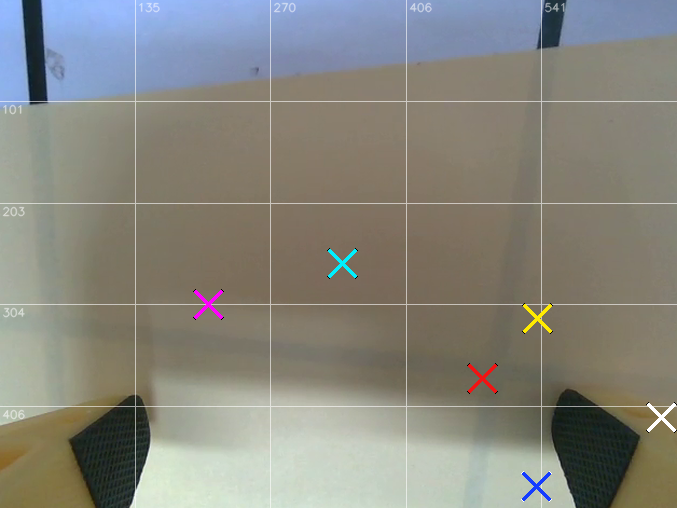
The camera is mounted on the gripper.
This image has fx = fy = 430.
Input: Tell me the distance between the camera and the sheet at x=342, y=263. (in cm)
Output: The depth is 8.9 cm.
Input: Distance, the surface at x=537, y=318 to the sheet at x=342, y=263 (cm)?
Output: 4.3 cm or so.
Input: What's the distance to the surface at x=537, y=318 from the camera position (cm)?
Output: 8.9 cm.
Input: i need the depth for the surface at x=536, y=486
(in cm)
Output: It's roughly 9.7 cm from the lens.
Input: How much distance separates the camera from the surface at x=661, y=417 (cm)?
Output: Roughly 7.2 cm from the viewpoint.
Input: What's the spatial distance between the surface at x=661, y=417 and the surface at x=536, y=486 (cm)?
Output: It's about 3.7 cm.
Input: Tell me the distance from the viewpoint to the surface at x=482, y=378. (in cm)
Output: It's 9.2 cm away.
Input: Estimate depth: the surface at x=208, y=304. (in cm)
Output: 9.3 cm from the camera.
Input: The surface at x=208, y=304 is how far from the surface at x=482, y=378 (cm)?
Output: My estimate is 6.2 cm.
